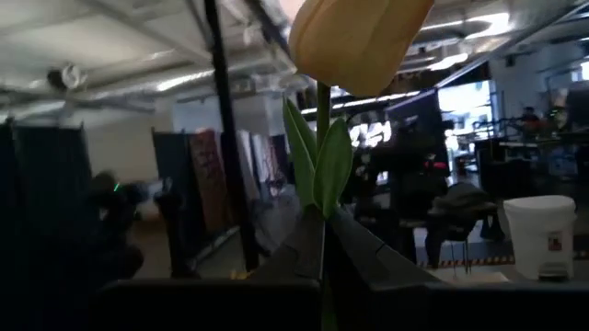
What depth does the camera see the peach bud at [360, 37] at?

9.7 cm, roughly.

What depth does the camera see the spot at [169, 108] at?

489.6 cm, roughly.

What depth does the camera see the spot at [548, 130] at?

427.9 cm, roughly.

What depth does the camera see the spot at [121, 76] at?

437.5 cm, roughly.

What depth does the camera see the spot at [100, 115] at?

443.1 cm, roughly.

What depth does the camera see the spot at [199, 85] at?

510.9 cm, roughly.

